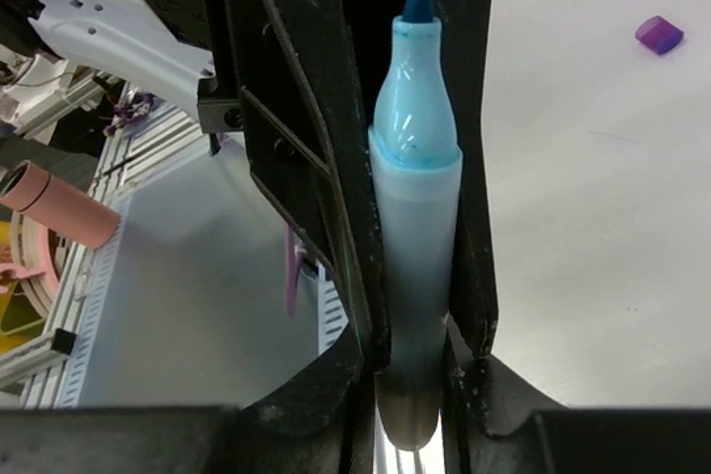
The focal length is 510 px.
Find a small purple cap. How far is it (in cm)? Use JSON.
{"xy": [657, 33], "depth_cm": 43.4}
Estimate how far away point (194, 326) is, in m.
0.554
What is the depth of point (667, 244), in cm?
35.7
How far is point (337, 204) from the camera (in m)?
0.094
